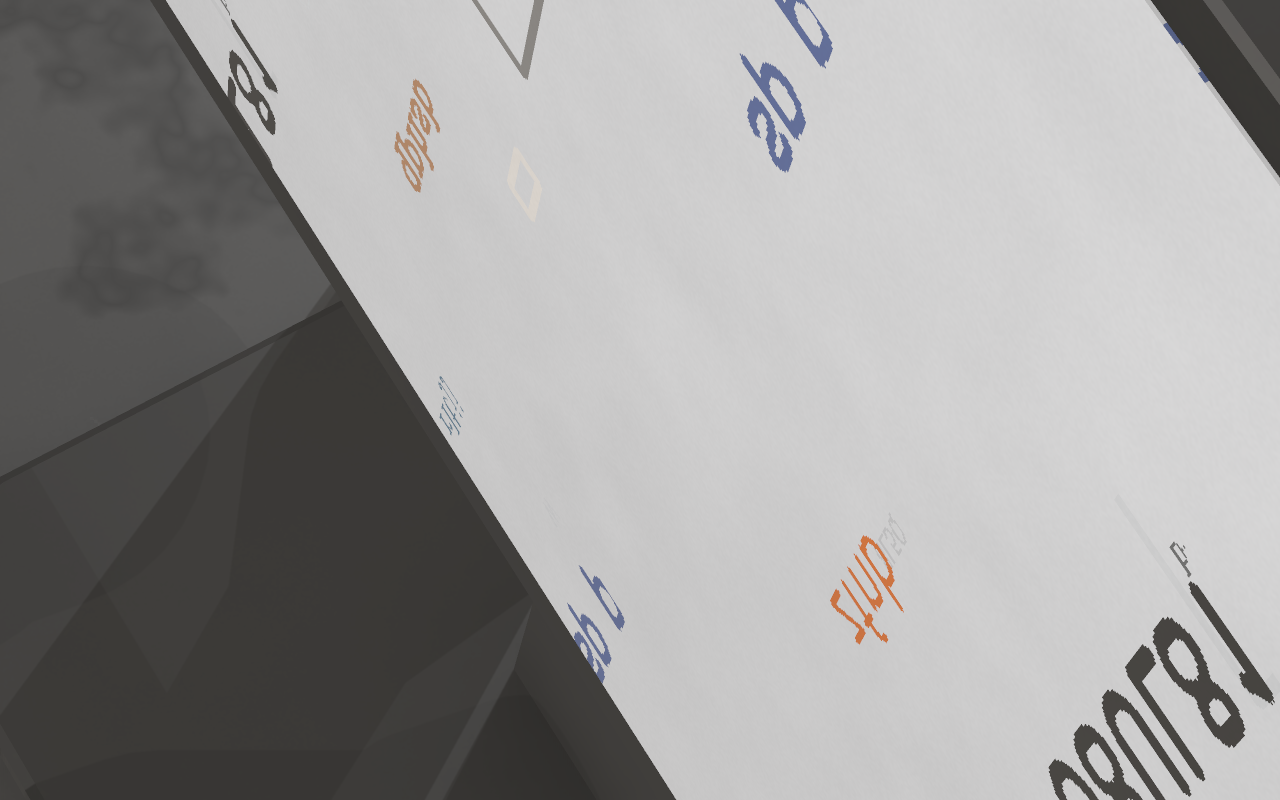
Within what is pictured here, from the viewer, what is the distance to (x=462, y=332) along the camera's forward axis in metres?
0.599

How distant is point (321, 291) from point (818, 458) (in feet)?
0.925

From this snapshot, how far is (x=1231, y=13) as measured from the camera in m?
0.339

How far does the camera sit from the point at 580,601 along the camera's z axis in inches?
24.13

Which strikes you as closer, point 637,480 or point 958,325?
point 958,325

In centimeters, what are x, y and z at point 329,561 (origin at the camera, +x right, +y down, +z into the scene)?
(-5.9, 3.1, 71.8)

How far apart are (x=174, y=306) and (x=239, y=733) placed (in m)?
0.093

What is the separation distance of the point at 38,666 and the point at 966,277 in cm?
33.0

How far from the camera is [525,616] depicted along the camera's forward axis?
71.8 centimetres

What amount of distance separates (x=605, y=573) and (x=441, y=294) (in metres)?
0.052

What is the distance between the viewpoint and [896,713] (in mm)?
503

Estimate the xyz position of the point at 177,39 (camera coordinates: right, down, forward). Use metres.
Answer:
(-0.083, -0.064, 0.671)

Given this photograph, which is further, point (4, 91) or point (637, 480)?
point (4, 91)

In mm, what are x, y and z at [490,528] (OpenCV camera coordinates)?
(-26, 22, 642)

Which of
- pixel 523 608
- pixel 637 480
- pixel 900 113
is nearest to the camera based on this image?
pixel 900 113

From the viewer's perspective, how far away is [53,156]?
754 mm

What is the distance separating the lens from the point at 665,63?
1.522ft

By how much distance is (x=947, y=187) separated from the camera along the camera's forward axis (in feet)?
1.336

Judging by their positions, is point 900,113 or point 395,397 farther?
point 395,397

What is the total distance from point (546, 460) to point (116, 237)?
186 millimetres

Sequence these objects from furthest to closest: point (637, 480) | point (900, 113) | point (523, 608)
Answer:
1. point (523, 608)
2. point (637, 480)
3. point (900, 113)

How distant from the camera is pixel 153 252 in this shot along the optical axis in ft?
2.455

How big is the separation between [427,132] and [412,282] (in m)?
0.051
